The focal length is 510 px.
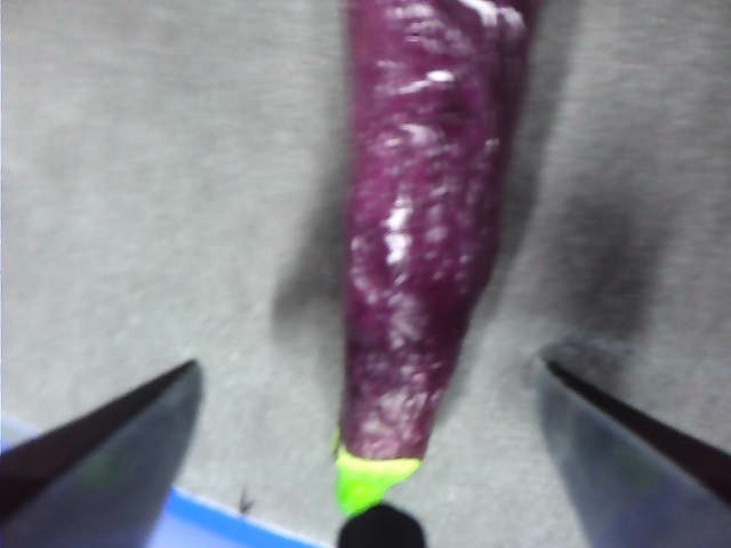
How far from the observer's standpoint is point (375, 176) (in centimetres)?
9.8

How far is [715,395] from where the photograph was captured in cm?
12.3

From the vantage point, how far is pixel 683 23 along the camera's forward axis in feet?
0.370

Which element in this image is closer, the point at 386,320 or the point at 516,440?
the point at 386,320

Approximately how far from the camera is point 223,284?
0.155 m

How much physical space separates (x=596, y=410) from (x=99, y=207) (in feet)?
0.495

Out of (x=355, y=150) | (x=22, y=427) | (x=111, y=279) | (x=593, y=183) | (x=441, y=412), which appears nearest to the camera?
(x=355, y=150)

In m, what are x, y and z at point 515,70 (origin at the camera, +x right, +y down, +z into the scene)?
(0.027, -0.038, 0.098)

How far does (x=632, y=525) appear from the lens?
9.5 cm

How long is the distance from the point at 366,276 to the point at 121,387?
0.369 ft

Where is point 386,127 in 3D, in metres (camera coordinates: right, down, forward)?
(0.002, -0.027, 0.095)

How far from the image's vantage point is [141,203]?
0.518 ft

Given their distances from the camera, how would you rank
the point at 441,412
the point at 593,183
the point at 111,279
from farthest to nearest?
the point at 111,279 > the point at 441,412 > the point at 593,183

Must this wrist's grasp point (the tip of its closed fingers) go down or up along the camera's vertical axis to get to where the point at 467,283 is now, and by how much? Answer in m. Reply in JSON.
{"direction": "up", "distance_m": 0.024}

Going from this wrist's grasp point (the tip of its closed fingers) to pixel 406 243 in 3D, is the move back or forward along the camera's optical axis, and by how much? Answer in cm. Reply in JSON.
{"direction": "back", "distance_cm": 3.4}

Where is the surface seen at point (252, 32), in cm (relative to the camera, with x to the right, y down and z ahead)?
(-3.3, -6.5, 14.0)

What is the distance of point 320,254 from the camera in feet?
0.475

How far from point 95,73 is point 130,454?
0.117m

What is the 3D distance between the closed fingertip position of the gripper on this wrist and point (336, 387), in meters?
0.022

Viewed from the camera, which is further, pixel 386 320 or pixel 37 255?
pixel 37 255

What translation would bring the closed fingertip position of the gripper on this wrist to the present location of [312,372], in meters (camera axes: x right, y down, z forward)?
(-0.018, 0.004, 0.018)

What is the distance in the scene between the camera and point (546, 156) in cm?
12.5

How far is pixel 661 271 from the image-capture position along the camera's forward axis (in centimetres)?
12.2

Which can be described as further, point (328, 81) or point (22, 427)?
point (22, 427)

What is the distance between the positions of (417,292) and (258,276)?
0.211 ft

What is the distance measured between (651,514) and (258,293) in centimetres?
11.0

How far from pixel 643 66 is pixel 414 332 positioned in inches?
3.12
